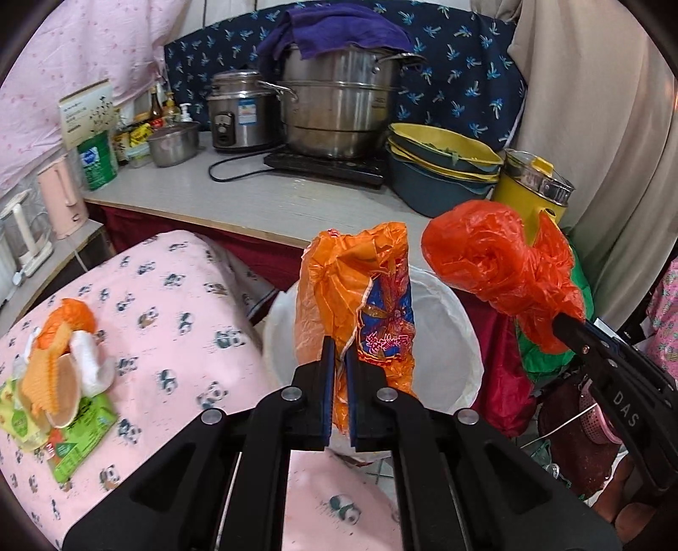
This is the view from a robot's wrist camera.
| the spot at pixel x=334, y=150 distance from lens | 52.0 cm |
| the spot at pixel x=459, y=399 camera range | 22.9 cm |
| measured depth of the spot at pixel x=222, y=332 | 28.2 cm |
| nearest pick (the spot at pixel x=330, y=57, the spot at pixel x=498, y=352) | the spot at pixel x=330, y=57 |
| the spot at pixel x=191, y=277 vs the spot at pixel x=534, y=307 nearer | the spot at pixel x=534, y=307 |
